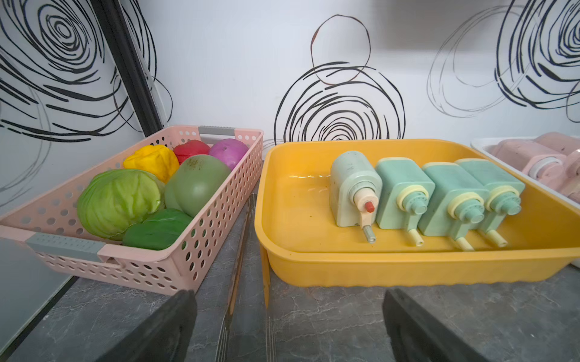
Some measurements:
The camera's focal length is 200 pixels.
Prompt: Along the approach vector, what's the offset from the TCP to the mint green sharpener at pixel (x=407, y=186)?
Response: 15.9 cm

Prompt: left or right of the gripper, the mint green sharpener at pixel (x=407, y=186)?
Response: right

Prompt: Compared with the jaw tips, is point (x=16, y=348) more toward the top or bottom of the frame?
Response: bottom

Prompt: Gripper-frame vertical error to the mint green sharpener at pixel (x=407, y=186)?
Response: down 2.9 cm

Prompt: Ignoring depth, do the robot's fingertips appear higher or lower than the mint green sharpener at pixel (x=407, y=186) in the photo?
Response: lower

